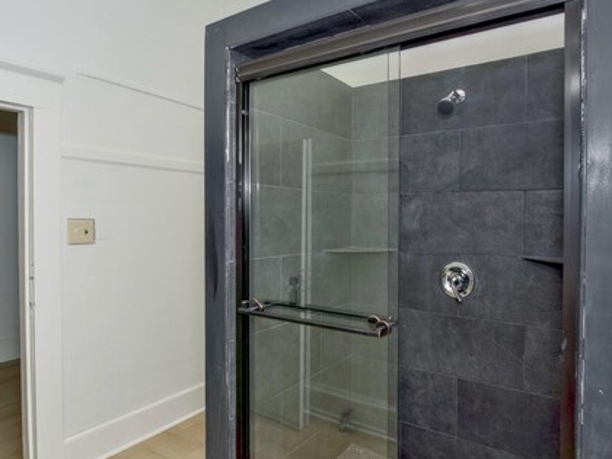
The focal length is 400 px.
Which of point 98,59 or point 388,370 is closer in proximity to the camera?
point 388,370

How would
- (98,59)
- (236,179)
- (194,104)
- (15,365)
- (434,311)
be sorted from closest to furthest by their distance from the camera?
(236,179) < (434,311) < (98,59) < (194,104) < (15,365)

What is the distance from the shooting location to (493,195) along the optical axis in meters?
1.75

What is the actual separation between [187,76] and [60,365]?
185cm

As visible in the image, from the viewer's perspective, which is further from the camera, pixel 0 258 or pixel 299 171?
pixel 0 258

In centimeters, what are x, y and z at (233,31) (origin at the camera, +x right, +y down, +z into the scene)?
(-24, -70, 147)

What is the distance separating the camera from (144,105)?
8.28ft

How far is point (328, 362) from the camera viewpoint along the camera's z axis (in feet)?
5.50

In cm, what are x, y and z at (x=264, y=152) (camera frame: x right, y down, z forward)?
(-15, -30, 158)

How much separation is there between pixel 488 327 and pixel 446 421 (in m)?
0.54

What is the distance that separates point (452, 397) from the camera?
188cm

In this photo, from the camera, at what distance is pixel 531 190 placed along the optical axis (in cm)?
165

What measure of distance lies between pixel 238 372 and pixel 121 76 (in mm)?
1835

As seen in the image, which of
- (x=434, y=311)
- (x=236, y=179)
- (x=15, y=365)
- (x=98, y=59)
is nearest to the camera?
(x=236, y=179)

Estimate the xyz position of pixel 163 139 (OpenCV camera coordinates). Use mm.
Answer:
(-862, -558, 2631)

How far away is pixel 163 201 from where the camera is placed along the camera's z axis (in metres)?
2.64

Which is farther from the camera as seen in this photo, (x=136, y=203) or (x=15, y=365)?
(x=15, y=365)

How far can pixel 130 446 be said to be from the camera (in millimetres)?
2401

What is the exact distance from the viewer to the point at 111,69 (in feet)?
7.79

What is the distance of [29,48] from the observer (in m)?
2.06

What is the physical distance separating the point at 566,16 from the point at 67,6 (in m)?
2.31

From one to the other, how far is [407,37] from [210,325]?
1.19 m

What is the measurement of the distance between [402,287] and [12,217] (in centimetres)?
353
